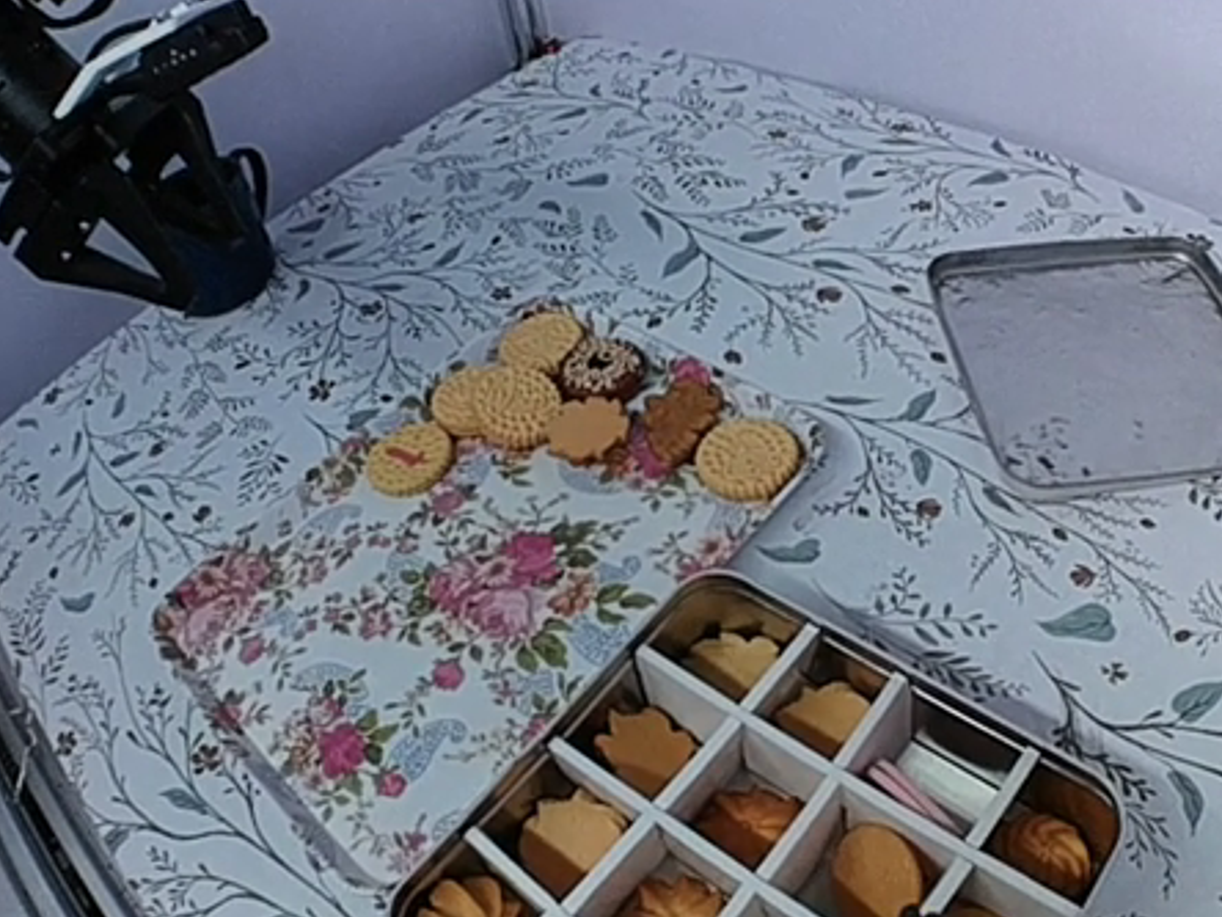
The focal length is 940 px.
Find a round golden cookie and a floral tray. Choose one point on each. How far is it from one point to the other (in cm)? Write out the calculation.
Round golden cookie: at (749, 458), depth ≈ 43.6 cm
Floral tray: at (381, 645), depth ≈ 39.7 cm
Difference across the image ≈ 18.6 cm
Depth difference = 43.6 − 39.7 = 3.9 cm
Total distance = √(difference across the image² + depth difference²) = √(18.6² + 3.9²) = 19.0 cm
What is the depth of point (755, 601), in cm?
35.4
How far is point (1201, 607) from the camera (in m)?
0.373
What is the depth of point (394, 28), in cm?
75.6
